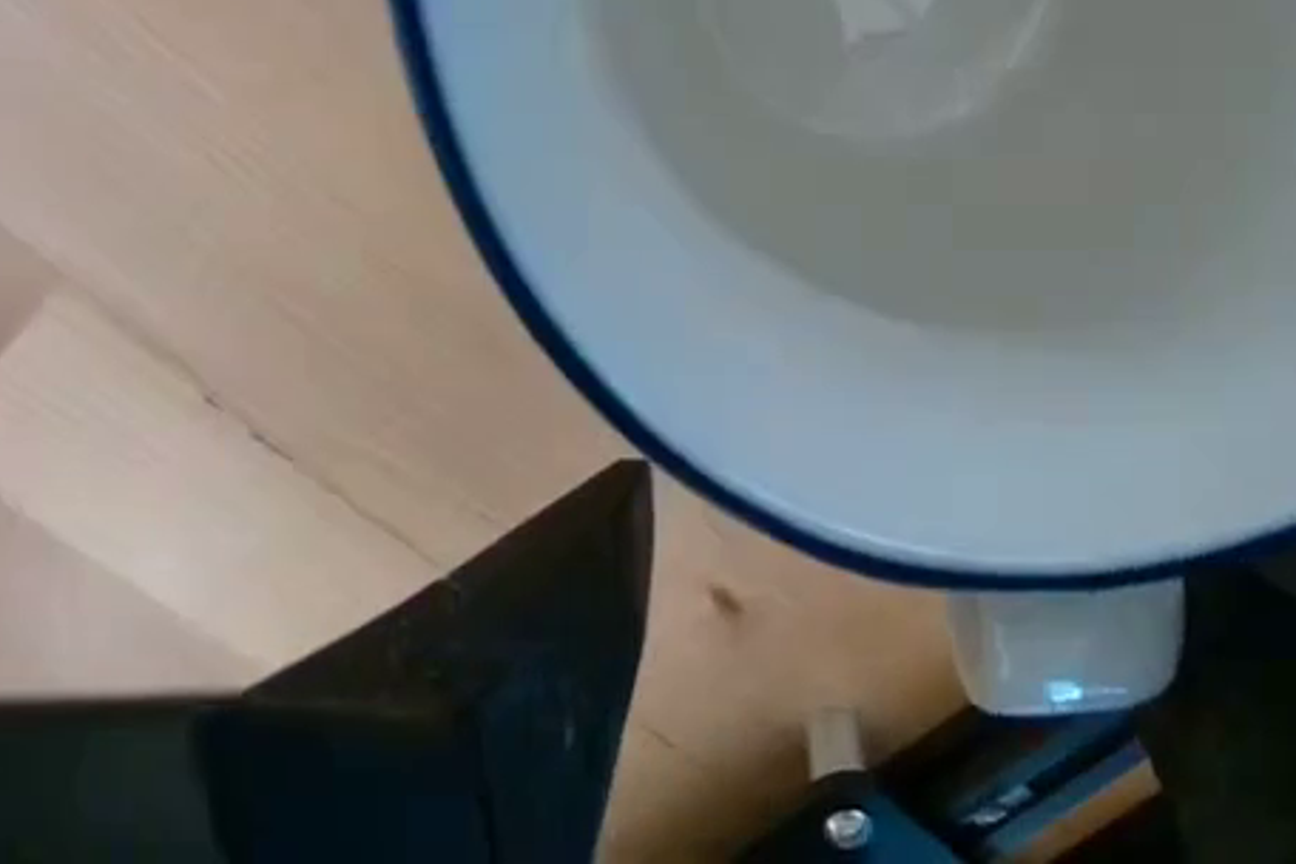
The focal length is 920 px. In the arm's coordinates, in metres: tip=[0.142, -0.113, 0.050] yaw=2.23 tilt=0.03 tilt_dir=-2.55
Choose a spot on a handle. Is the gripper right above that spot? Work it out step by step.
Handle: pixel (1070, 652)
Where the gripper would land: (829, 336)
Error right in the image: about 0.013 m
Error up in the image: about 0.007 m, after correcting for the viewing angle (in raw pixels, the point is below the landing spot)
Image right, in the arm's axes = (cos(yaw), sin(yaw)) = (cos(2.23), sin(2.23)) = (-0.612, 0.790)
Image up, in the arm's axes = (-sin(yaw), cos(yaw)) = (-0.790, -0.612)
Move = error right * image right + error up * image up = 0.013 * (-0.612, 0.790) + 0.007 * (-0.790, -0.612) = (-0.013, 0.006) m
Goal = tip + move = (0.142, -0.113) + (-0.013, 0.006) = (0.129, -0.107) m
Distance to move = sqrt((-0.013)^2 + 0.006^2) = 0.014 m
Lined up (within 0.02 m)? 0.014 < 0.02, so yes
